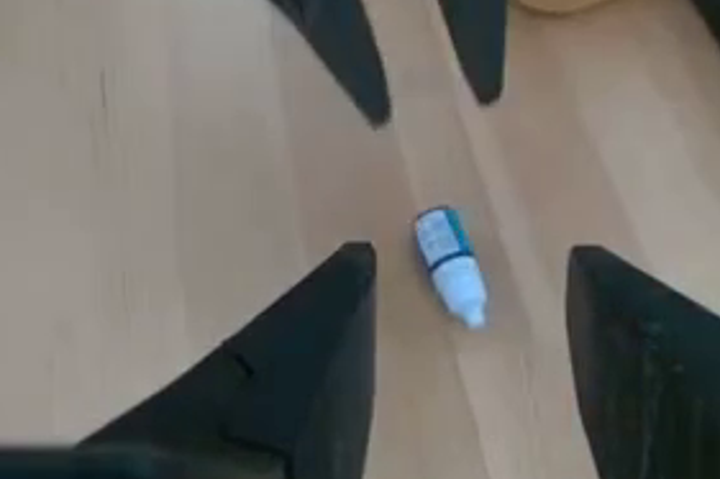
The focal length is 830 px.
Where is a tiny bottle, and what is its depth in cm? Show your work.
Pixel: (449, 262)
Edge pixels: (429, 208), (474, 325)
Size in the image = √((474 - 429)² + (325 - 208)²) = 125 px
True size ≈ 4.9 cm
Depth = focal length × true size / size in the image = 830 × 4.9 / 125 = 32.5 cm
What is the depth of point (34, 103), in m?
0.343
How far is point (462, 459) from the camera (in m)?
0.284
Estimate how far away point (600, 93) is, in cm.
40.8
